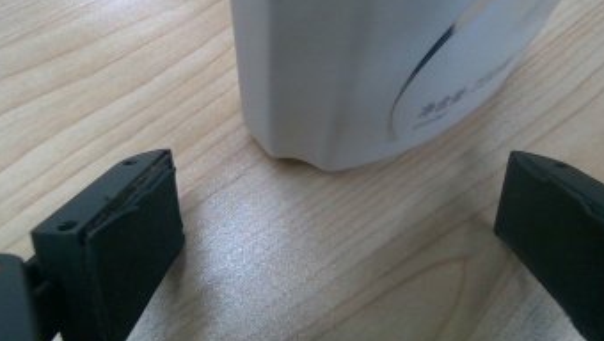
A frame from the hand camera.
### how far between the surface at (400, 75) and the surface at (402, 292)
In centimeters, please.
5.3 cm

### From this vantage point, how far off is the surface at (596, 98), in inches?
4.6 in

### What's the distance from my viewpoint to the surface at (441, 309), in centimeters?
9.2 cm

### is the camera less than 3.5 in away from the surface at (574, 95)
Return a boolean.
false

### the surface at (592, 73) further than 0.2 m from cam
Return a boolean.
false

